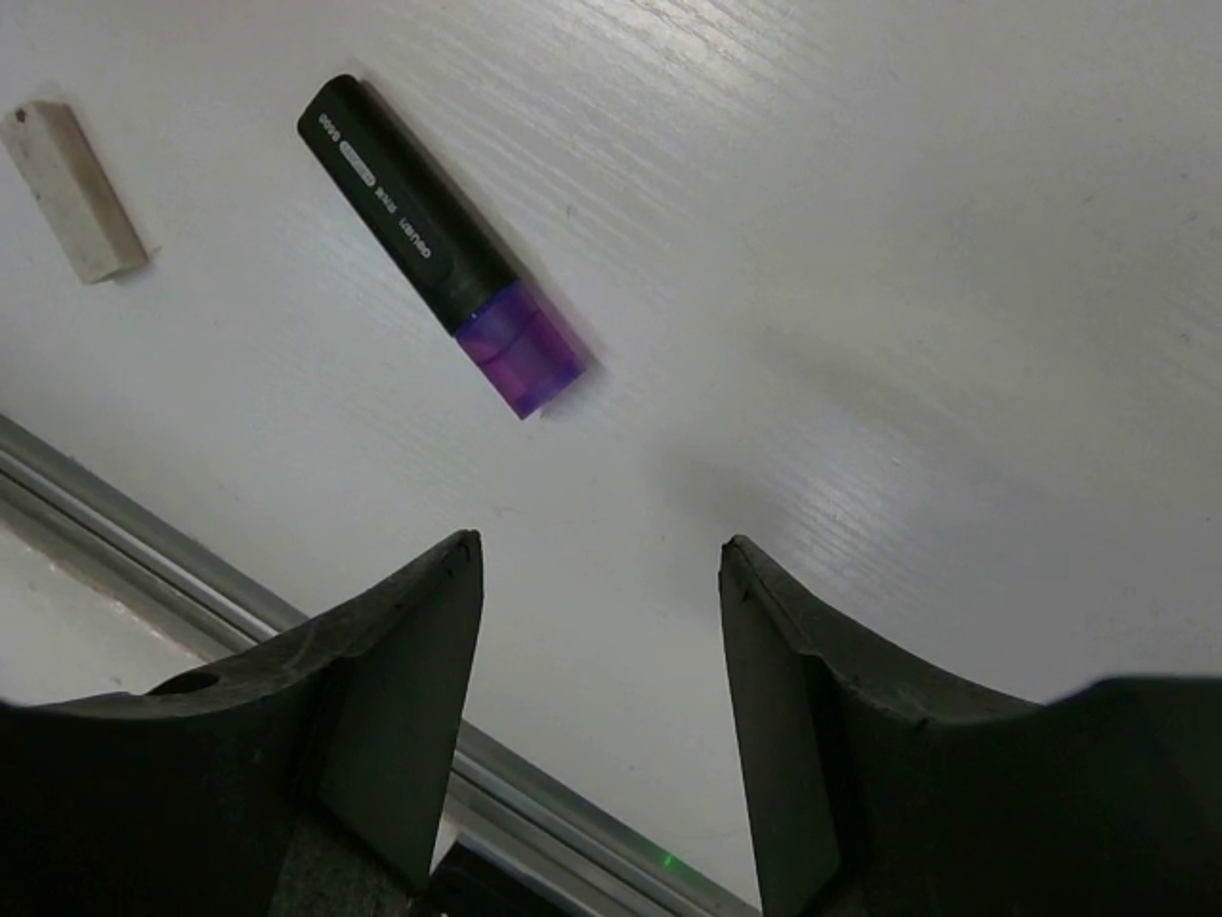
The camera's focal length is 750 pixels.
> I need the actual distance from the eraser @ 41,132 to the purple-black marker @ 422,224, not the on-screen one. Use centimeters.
The distance from the eraser @ 41,132 to the purple-black marker @ 422,224 is 14 cm.
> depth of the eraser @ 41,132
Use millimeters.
Measured from the camera, the eraser @ 41,132 is 233 mm away.
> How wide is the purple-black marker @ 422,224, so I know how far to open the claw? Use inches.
The true width of the purple-black marker @ 422,224 is 1 in.
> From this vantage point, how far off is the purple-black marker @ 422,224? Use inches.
Seen from the camera, the purple-black marker @ 422,224 lies at a depth of 8 in.
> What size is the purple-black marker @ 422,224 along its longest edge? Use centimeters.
The estimated length of the purple-black marker @ 422,224 is 10 cm.
